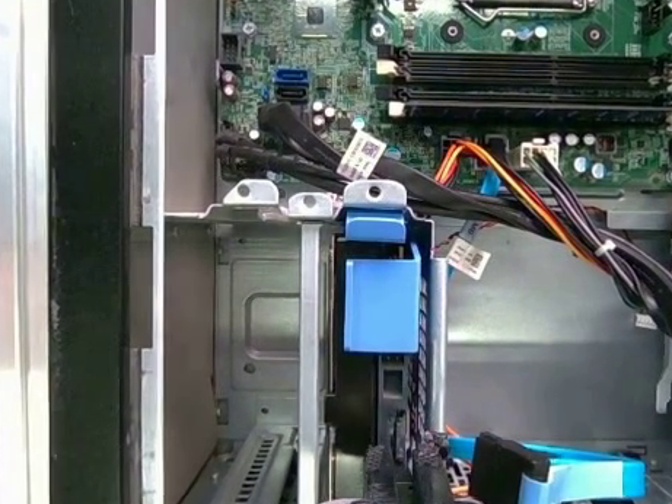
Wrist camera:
How far does point x=592, y=227 lie from the point of view of this shot?
Point x=592, y=227 appears at a camera distance of 0.241 m.
Please report the distance between the lens and point x=655, y=35.
The distance between the lens and point x=655, y=35 is 0.290 m.
At what distance from the camera does point x=647, y=308 appear?
Measured from the camera, point x=647, y=308 is 0.233 m away.
